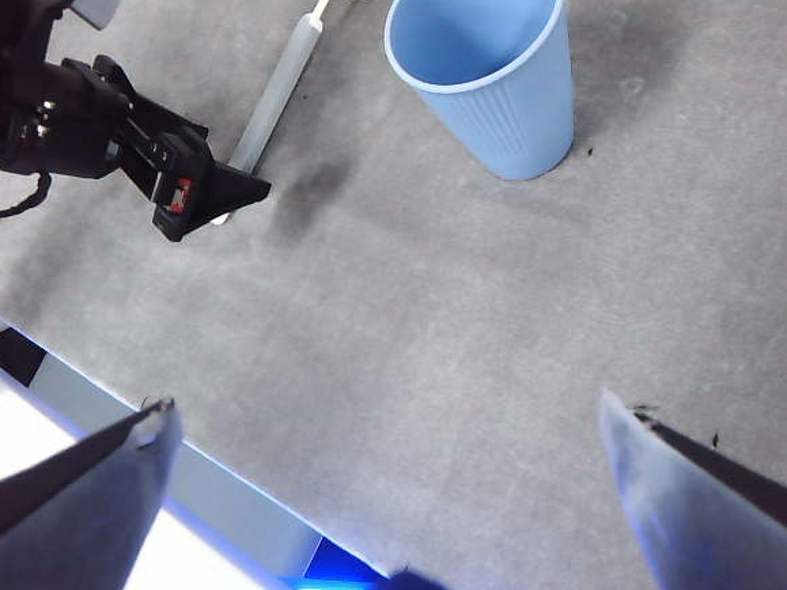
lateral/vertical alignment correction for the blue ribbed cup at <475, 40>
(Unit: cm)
right by 4.2 cm / up by 8.2 cm
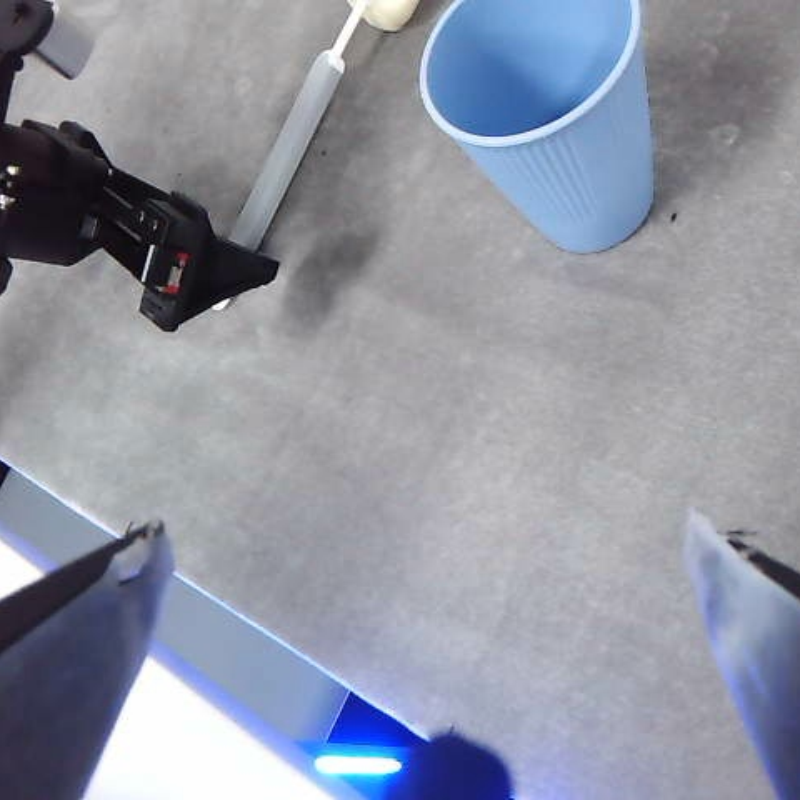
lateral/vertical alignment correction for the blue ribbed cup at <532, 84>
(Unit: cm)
right by 4.2 cm / up by 8.1 cm
